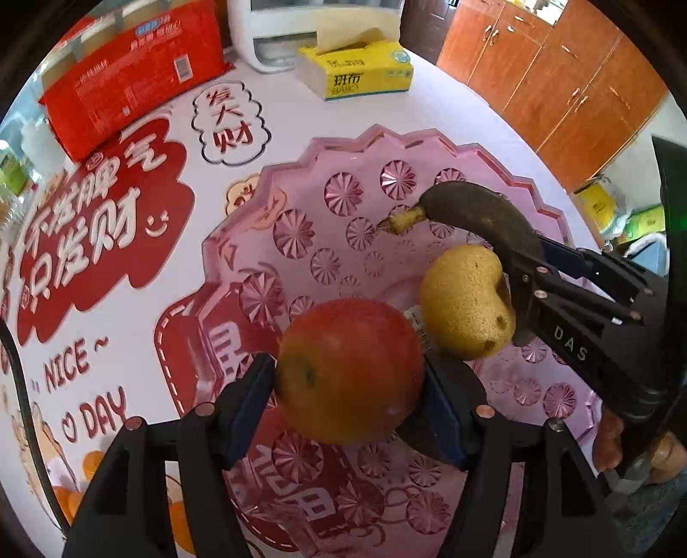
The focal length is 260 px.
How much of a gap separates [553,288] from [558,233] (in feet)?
0.33

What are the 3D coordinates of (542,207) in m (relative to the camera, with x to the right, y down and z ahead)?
(0.161, -0.067, 0.158)

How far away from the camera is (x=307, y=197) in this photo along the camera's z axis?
149 mm

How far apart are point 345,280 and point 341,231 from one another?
32 mm

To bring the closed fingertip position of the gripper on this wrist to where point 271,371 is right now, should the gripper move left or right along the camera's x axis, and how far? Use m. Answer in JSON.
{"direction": "left", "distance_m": 0.029}

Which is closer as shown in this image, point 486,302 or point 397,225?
point 486,302

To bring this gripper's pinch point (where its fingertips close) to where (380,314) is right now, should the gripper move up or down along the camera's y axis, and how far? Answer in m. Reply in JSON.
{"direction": "up", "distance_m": 0.026}

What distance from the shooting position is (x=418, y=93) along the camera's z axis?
0.972ft

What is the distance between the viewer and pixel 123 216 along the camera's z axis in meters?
0.19

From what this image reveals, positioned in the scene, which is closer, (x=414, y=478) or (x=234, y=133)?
(x=414, y=478)

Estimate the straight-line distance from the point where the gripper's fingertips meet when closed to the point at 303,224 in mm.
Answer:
80

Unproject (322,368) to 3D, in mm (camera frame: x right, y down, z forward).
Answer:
(-7, 27, 90)

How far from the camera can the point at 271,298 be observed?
13.8cm

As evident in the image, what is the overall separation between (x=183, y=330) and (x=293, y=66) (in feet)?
1.27

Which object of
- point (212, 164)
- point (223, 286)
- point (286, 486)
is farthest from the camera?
point (212, 164)

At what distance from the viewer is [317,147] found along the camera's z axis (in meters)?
0.14

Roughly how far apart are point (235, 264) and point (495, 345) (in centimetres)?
14.6

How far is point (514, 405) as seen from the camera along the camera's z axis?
150 millimetres

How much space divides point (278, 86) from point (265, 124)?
97mm

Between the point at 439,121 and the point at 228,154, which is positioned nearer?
the point at 228,154

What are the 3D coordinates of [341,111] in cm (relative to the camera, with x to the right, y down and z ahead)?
(0.0, -21.0, 25.8)

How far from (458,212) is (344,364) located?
132 mm

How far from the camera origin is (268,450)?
14.7 centimetres

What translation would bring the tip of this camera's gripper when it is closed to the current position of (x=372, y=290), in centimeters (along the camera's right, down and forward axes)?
(2.2, -3.5, 5.2)

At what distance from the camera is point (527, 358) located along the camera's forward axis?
16.4cm

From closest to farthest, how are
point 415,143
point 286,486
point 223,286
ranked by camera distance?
1. point 223,286
2. point 286,486
3. point 415,143

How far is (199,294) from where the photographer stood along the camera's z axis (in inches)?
4.21
